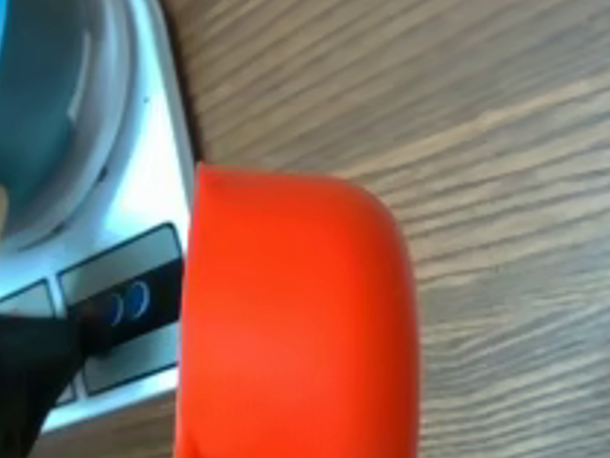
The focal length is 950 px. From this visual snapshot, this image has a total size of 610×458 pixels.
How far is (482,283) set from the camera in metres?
0.329

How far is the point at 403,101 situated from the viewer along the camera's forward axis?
0.356 meters

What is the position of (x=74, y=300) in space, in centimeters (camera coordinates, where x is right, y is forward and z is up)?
(-9.8, 39.7, -3.0)

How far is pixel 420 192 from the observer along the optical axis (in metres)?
0.346

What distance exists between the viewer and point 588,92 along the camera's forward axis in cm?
32.2

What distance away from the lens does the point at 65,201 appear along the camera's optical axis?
0.389m

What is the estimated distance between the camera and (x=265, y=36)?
1.291 feet

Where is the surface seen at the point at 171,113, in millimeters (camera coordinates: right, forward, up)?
(-55, 387, 46)

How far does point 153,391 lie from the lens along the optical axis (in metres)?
0.379

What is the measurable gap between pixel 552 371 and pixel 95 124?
19.8 cm

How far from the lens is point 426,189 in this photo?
1.133 feet

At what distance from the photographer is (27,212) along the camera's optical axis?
0.387 metres

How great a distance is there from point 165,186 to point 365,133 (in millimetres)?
81

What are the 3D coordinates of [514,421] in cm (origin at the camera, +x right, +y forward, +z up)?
(6.7, 31.5, -6.3)
